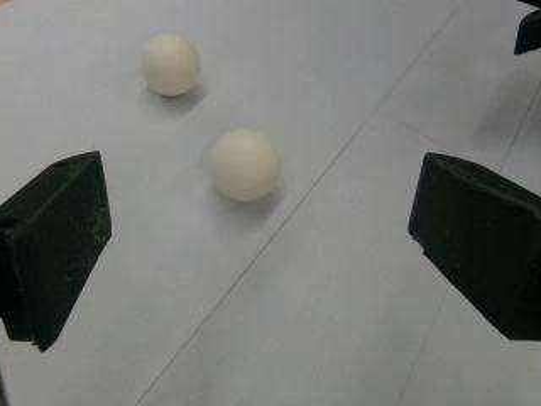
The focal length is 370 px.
What's the distance from my viewpoint to point <408, 166>? I need it in millimeters. A rough figure will do.
Around 254 mm.
What's the distance from my viewpoint to point <125, 129>? I need it in millimeters. A rough figure will do.
Around 233 mm.
What's the distance from my viewpoint to point <318, 163>? I need it in millimeters. A rough figure will do.
Around 243 mm.
